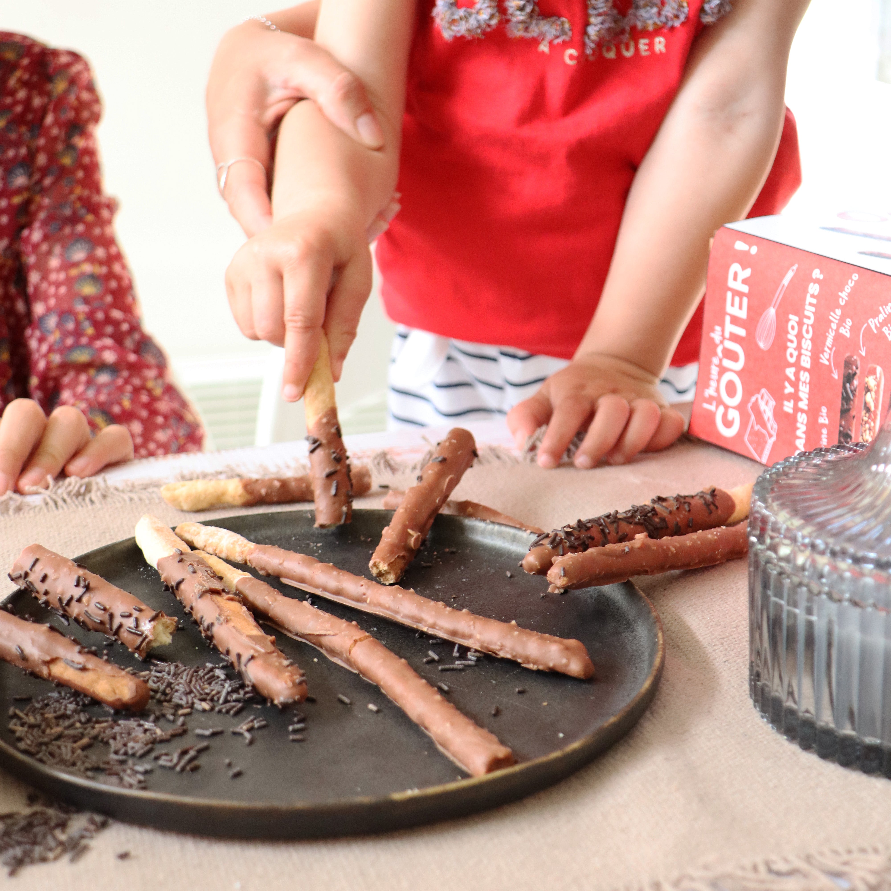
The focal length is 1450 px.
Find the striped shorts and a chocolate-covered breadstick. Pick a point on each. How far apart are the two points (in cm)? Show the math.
Striped shorts: pixel (478, 379), depth ≈ 88.7 cm
Chocolate-covered breadstick: pixel (397, 601), depth ≈ 52.1 cm
Offset across the image ≈ 10.3 cm
Depth offset = 88.7 - 52.1 = 36.6 cm
Total distance = √(offset across the image² + depth offset²) = √(10.3² + 36.6²) = 38.0 cm
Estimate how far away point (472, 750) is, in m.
0.45
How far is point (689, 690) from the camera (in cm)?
50.0
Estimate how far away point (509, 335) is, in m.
0.84
